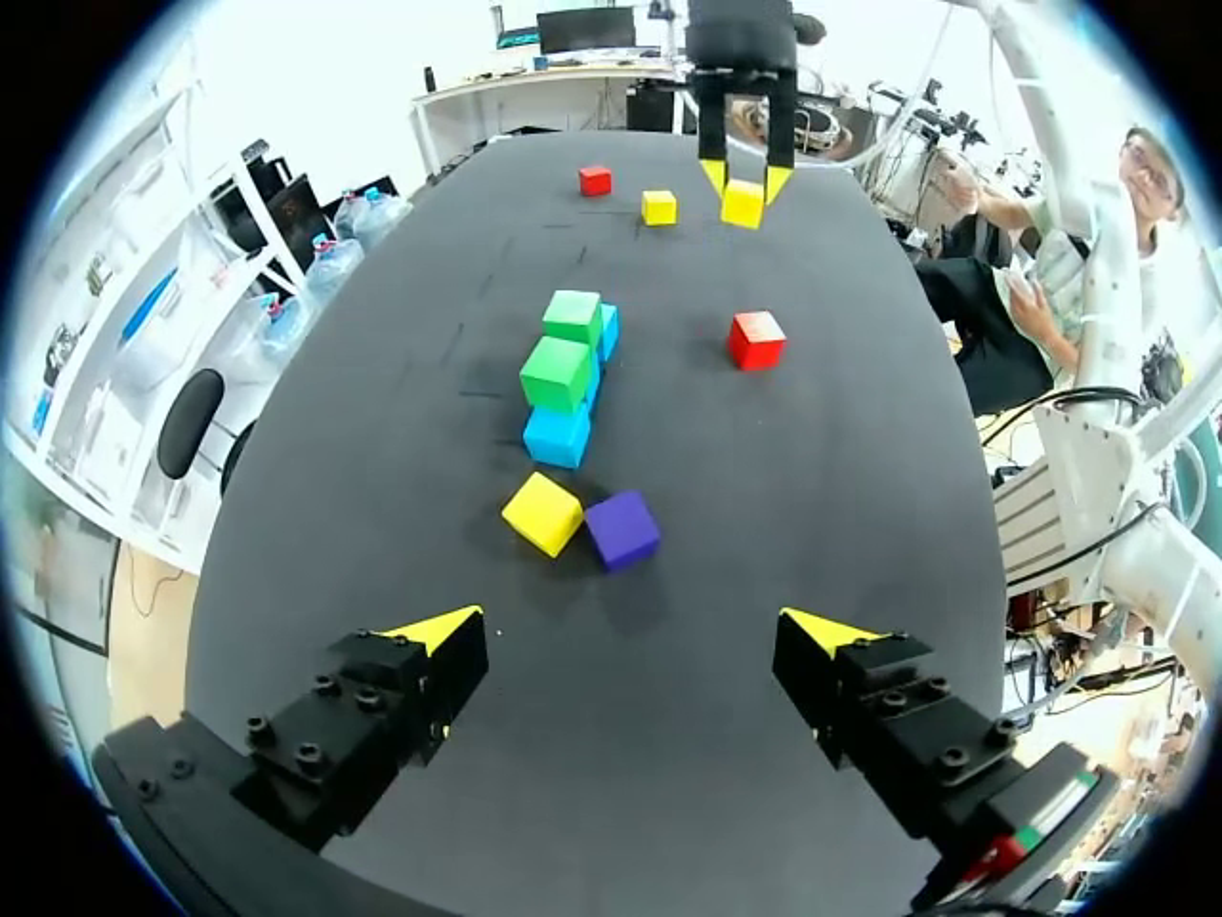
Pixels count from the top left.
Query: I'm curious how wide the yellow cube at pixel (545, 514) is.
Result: About 3.5 cm.
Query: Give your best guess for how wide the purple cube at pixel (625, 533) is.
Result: About 3.0 cm.
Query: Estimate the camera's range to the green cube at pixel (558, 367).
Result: About 20.8 cm.
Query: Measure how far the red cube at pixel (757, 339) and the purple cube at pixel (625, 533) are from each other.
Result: About 16.0 cm.
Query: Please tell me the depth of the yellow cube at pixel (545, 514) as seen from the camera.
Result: About 20.2 cm.
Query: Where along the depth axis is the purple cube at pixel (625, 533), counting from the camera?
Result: About 19.8 cm.
